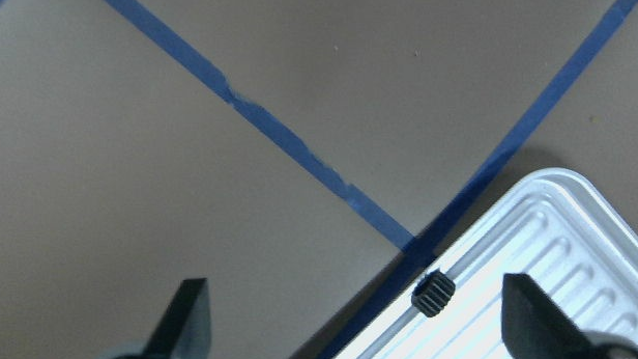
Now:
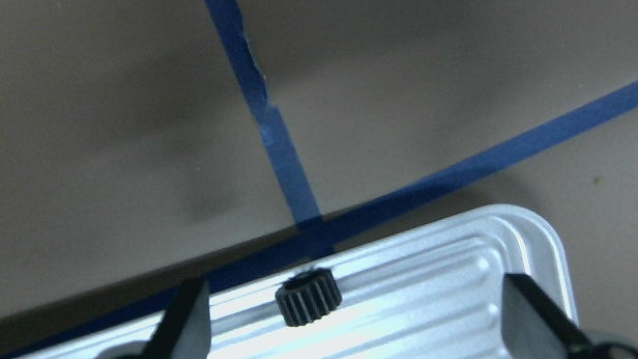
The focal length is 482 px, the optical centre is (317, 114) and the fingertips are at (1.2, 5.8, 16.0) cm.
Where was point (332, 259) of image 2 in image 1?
[437, 262]
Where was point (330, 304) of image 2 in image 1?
[448, 292]
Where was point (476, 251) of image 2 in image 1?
[531, 208]
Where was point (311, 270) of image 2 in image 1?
[426, 276]
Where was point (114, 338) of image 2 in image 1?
out of view
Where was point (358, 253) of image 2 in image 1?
[452, 250]
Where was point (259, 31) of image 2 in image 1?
[319, 145]
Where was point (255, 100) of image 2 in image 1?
[335, 186]
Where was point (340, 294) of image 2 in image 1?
[452, 281]
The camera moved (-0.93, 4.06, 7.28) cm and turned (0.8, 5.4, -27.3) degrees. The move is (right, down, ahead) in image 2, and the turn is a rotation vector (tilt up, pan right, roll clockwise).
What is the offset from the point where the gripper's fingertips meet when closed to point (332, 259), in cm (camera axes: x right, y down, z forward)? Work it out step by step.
In image 1: (437, 262)
Lens distortion: small
With the camera's turn undone = (437, 262) rotated by (-0.8, -5.4, 27.3) degrees = (310, 295)
Parallax in y = 295 - 259 = 36 px
Pixels from centre = 295 - 114 = 181 px
Depth = (focal length * move down - pixels from centre * move ahead) / parallax = (482 * 4.06 - 181 * 7.28) / 36 = (1956.92 - 1317.68) / 36 = 639.24 / 36 = 17.8 cm
Right of the camera = (x - centre x) * depth / focal length = (332 - 317) * 17.8 / 482 = 0.6 cm
Down from the camera = (y - centre y) * depth / focal length = (259 - 114) * 17.8 / 482 = 5.4 cm
Offset = (right, down, depth) - fingertips = (0.6, 5.4, 17.8) - (1.2, 5.8, 16.0) = (-0.6, -0.4, 1.8) cm
If I closed now, would that point be between the fingertips? no
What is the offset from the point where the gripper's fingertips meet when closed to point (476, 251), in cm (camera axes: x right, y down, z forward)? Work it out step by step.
In image 1: (531, 208)
Lens distortion: small
With the camera's turn undone = (531, 208) rotated by (-0.8, -5.4, 27.3) degrees = (415, 287)
Parallax in x = 415 - 476 = -61 px
Pixels from centre = 415 - 317 = 98 px
Depth = (focal length * move right - pixels from centre * move ahead) / parallax = (482 * (-0.93) - 98 * 7.28) / (-61) = (-448.26 - 713.44) / (-61) = -1161.7 / (-61) = 19.0 cm
Right of the camera = (x - centre x) * depth / focal length = (476 - 317) * 19.0 / 482 = 6.3 cm
Down from the camera = (y - centre y) * depth / focal length = (251 - 114) * 19.0 / 482 = 5.4 cm
Offset = (right, down, depth) - fingertips = (6.3, 5.4, 19.0) - (1.2, 5.8, 16.0) = (5.1, -0.4, 3.0) cm
If I closed now, would that point be between the fingertips? no
